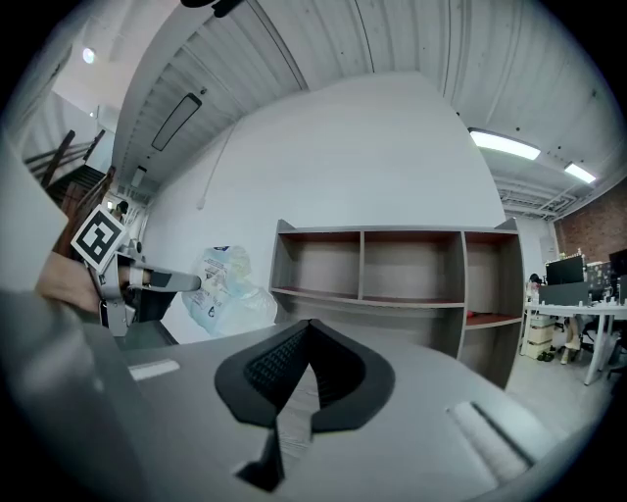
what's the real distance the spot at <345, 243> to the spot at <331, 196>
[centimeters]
approx. 23.4 cm
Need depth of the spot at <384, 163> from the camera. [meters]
approx. 0.587 m
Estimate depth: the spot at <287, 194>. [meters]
approx. 0.746 m
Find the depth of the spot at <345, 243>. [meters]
approx. 0.576 m
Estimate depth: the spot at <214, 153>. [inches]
approx. 51.6 in
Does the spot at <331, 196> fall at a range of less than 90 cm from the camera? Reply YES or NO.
YES
